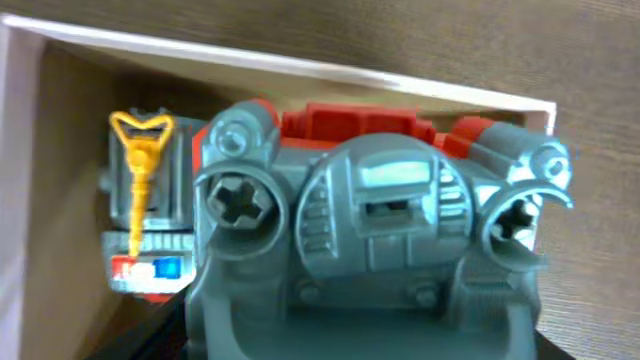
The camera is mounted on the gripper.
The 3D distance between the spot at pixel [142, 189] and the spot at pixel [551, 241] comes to 25.9 centimetres.
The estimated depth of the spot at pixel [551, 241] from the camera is 22.8 centimetres.
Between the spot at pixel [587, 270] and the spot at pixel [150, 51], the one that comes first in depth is the spot at pixel [150, 51].
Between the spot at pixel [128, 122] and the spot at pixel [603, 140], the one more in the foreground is the spot at pixel [128, 122].
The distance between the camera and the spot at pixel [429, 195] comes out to 6.6 centimetres.
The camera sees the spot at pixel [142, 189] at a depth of 13.1 centimetres.
